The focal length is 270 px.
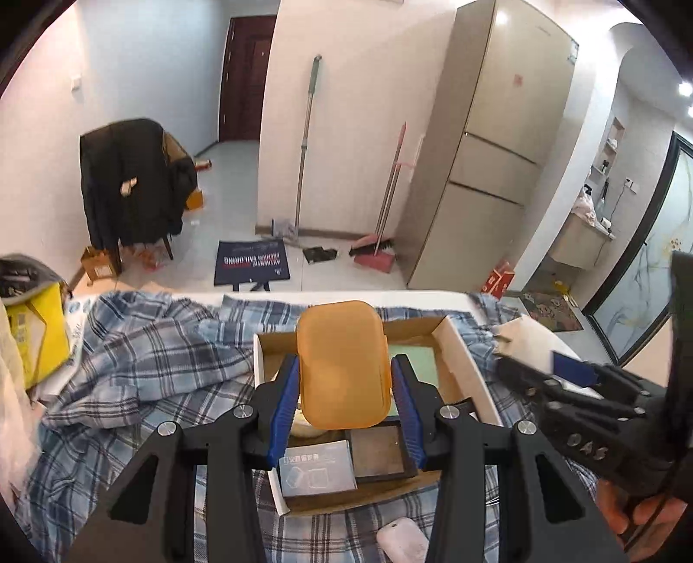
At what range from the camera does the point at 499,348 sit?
6.57 inches

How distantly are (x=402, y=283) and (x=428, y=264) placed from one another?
24.6cm

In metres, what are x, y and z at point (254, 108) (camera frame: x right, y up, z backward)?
(-1.354, 2.733, -3.081)

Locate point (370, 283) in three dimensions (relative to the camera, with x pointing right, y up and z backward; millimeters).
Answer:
(145, 53, -1563)

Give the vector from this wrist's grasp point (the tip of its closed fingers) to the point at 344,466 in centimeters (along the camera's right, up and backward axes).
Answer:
(-0.1, -11.1, -5.9)

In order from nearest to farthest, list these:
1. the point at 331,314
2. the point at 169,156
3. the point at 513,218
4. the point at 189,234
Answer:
the point at 331,314 < the point at 169,156 < the point at 513,218 < the point at 189,234

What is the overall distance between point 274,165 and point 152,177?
0.730 meters

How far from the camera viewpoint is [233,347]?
29.3 cm

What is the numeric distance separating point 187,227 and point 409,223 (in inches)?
61.55

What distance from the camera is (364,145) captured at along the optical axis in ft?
4.513

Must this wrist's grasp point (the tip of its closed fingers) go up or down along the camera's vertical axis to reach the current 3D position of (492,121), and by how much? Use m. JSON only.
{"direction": "up", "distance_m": 0.780}

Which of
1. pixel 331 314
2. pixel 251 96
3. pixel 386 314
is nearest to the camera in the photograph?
pixel 331 314

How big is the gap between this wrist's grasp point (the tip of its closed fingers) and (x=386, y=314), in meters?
0.256

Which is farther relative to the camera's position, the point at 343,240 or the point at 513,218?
the point at 343,240

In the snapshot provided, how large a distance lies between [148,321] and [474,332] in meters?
0.442

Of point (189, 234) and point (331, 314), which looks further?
point (189, 234)

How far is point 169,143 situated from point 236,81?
310.0 cm

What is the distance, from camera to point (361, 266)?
1.659 m

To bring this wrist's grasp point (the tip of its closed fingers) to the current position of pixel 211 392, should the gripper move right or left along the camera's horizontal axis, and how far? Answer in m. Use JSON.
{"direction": "left", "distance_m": 0.148}

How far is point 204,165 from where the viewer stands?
248.4cm

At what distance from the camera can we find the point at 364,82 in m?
1.114

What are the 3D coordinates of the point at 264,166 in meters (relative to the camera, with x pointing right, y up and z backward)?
(-0.492, 0.754, -1.422)

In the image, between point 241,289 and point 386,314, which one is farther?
point 241,289

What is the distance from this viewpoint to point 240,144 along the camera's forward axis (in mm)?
3365

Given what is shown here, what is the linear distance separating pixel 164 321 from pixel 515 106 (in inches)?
54.70

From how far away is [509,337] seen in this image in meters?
0.162

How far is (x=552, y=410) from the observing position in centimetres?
8.5
